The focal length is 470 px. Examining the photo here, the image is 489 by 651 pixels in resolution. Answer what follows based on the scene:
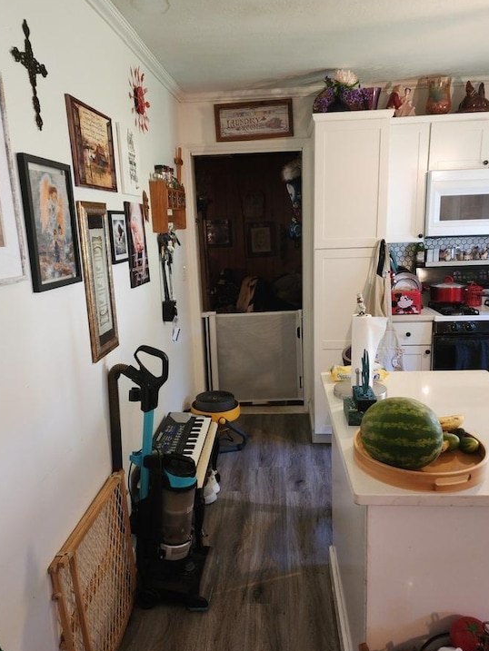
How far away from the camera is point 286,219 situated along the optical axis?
206 inches

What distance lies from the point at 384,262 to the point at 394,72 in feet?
4.16

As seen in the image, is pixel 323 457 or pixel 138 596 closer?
pixel 138 596

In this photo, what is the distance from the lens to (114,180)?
2.09 m

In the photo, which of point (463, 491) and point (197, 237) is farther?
point (197, 237)

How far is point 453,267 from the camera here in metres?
3.73

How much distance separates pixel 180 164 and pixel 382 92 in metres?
1.55

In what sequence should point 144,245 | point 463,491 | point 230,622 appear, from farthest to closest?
1. point 144,245
2. point 230,622
3. point 463,491

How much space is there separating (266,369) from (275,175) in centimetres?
229

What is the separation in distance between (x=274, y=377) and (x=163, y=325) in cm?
149

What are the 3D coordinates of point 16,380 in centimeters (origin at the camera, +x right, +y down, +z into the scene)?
(-63, 16, 130)

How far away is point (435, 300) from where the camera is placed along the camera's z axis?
356 cm

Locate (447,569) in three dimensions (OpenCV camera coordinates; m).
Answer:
(0.54, 0.65, 1.22)

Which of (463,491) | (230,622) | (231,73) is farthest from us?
(231,73)

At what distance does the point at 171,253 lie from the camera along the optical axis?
3.12 meters

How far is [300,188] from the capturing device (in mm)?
3806

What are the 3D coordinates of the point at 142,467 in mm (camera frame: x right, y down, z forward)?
(-433, 600, 1964)

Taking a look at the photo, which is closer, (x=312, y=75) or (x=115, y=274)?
(x=115, y=274)

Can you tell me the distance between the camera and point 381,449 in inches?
46.9

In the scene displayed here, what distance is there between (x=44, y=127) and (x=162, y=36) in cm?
126

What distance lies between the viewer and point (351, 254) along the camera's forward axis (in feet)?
10.7

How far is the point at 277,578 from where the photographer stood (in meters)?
2.16

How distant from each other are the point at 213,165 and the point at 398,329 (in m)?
2.95
